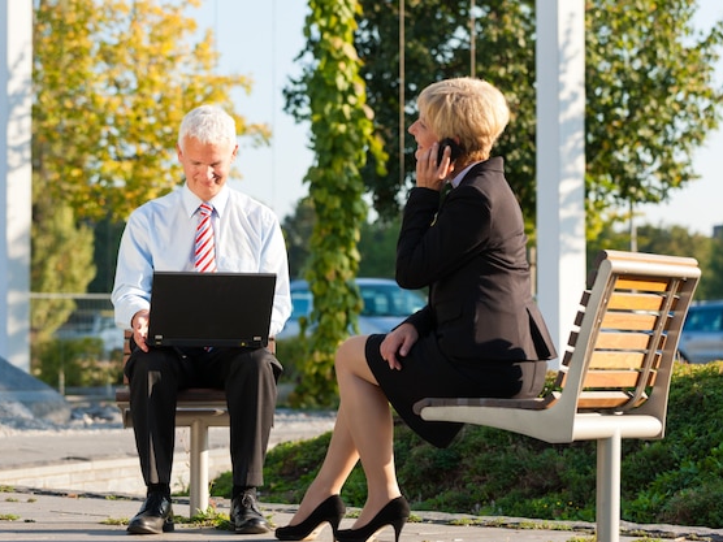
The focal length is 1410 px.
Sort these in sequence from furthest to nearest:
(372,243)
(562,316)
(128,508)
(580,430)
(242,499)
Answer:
(372,243) → (562,316) → (128,508) → (242,499) → (580,430)

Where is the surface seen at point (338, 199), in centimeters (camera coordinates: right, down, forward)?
(-23, -73, 1446)

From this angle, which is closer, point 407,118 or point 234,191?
point 234,191

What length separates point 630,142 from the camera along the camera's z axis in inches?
865

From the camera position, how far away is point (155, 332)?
4960mm

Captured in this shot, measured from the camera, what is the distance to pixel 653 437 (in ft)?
14.9

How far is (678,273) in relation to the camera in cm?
430

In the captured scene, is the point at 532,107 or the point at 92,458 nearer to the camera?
the point at 92,458

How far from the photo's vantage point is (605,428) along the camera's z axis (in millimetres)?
4243

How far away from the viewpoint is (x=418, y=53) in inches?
829

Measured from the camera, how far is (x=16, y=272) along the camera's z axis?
574 inches

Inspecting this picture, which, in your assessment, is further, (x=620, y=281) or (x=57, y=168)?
(x=57, y=168)

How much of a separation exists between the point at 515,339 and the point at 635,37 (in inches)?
733

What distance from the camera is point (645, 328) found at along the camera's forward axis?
14.4ft

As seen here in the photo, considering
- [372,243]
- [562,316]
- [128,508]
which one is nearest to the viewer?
[128,508]

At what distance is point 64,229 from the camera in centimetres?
3387

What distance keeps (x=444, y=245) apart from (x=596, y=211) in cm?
1878

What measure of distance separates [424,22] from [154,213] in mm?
16547

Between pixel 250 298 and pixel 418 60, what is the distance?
16603 millimetres

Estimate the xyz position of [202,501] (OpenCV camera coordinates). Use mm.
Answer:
(-617, 891, 5455)

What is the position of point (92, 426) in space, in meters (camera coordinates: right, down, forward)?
(-2.39, 1.39, 12.55)

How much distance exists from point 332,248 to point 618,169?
8.78m

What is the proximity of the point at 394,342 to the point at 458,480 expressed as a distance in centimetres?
322
